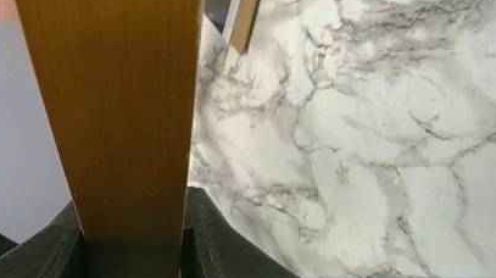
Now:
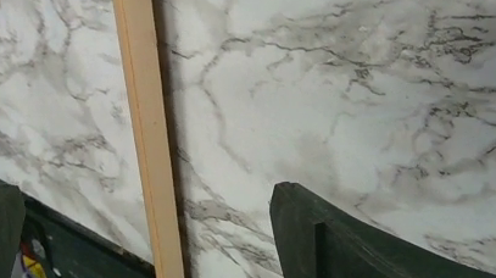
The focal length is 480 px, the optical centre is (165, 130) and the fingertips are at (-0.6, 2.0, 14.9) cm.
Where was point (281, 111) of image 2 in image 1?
out of view
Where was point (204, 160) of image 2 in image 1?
[428, 237]
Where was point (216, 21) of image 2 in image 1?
[488, 113]
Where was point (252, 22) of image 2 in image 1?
out of view
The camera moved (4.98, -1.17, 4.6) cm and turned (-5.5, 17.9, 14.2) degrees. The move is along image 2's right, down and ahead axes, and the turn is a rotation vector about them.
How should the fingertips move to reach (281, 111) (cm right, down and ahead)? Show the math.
Same point in image 1: out of view, so can't triangulate
Estimated depth ≈ 22.9 cm
Right of the camera = (x − centre x) × depth ÷ focal length = (281 − 165) × 22.9 ÷ 480 = 5.5 cm
Down from the camera = (y − centre y) × depth ÷ focal length = (111 − 130) × 22.9 ÷ 480 = -0.9 cm
Offset = (right, down, depth) − fingertips = (5.5, -0.9, 22.9) − (-0.6, 2.0, 14.9) = (6.1, -2.9, 8.0) cm
Between the fingers? no
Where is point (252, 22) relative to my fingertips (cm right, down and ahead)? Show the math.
Same point in image 1: out of view, so can't triangulate
Estimated depth ≈ 21.9 cm
Right of the camera = (x − centre x) × depth ÷ focal length = (252 − 165) × 21.9 ÷ 480 = 4.0 cm
Down from the camera = (y − centre y) × depth ÷ focal length = (22 − 130) × 21.9 ÷ 480 = -4.9 cm
Offset = (right, down, depth) − fingertips = (4.0, -4.9, 21.9) − (-0.6, 2.0, 14.9) = (4.6, -6.9, 7.0) cm
Between the fingers? no
